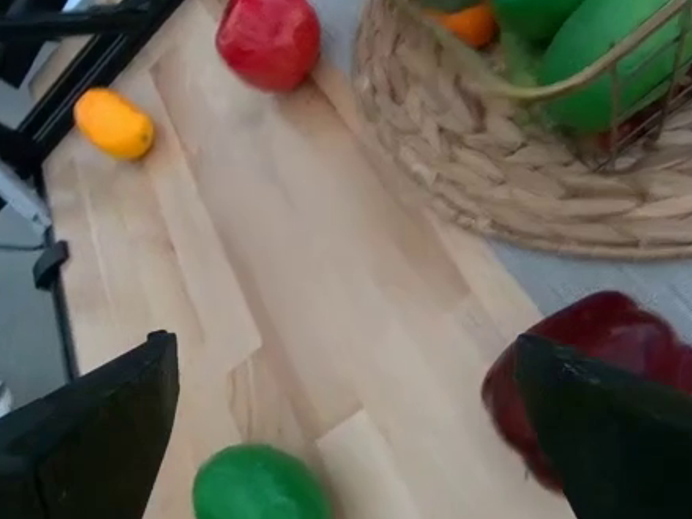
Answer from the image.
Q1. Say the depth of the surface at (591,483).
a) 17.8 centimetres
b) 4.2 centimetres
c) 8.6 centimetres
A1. c) 8.6 centimetres

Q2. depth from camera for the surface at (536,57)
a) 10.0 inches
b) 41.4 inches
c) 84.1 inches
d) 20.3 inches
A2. a) 10.0 inches

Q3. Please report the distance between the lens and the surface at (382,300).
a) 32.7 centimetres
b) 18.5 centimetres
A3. a) 32.7 centimetres

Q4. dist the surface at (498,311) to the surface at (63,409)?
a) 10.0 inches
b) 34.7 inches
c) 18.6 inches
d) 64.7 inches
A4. a) 10.0 inches

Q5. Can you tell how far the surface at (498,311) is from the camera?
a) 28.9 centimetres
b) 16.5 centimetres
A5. a) 28.9 centimetres

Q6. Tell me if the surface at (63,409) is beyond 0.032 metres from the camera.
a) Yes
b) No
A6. a) Yes

